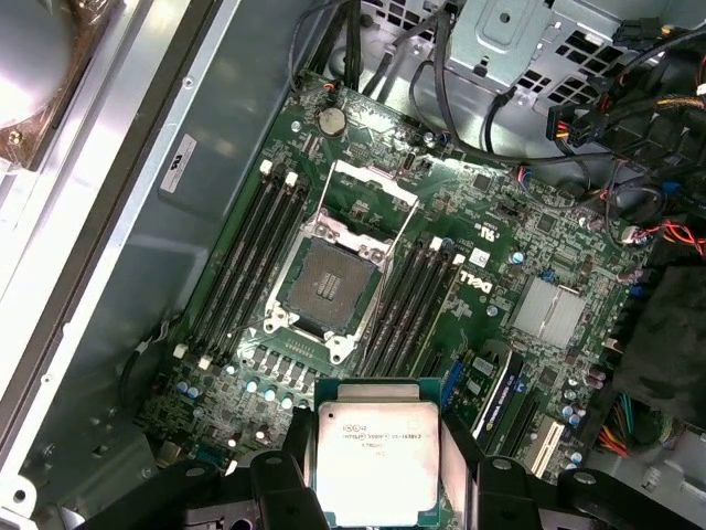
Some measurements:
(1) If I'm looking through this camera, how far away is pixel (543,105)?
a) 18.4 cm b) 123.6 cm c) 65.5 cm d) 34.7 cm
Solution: d) 34.7 cm
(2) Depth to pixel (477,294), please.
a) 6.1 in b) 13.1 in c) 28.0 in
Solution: b) 13.1 in
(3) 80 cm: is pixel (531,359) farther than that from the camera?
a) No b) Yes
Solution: a) No
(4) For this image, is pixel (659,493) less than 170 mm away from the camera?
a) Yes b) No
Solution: b) No
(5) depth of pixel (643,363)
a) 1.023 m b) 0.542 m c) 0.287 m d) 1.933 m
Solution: c) 0.287 m
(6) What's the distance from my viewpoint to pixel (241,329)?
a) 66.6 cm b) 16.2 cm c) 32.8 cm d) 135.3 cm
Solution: c) 32.8 cm
